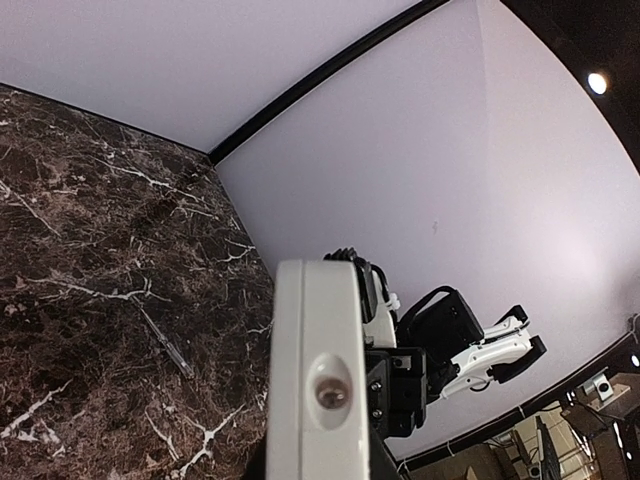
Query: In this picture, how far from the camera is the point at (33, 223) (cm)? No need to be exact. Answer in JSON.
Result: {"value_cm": 33}
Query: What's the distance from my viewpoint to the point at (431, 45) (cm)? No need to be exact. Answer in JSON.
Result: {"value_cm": 77}
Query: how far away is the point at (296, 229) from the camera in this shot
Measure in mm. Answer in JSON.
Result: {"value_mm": 892}
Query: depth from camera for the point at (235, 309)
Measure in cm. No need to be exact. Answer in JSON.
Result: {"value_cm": 63}
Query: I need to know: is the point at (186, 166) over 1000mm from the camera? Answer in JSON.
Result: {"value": false}
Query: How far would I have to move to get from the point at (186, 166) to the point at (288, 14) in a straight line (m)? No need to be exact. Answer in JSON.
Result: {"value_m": 0.42}
